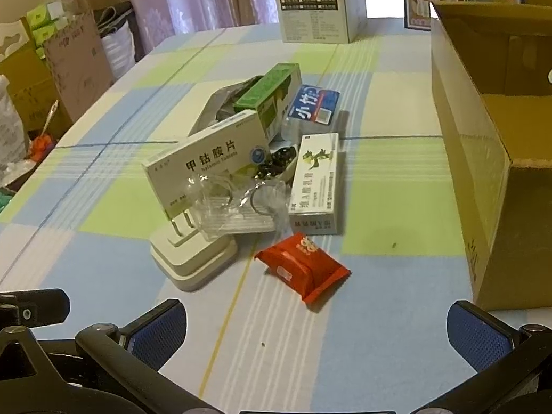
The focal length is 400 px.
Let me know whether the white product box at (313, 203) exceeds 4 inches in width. no
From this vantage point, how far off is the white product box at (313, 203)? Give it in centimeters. Looks like 33.7 centimeters.
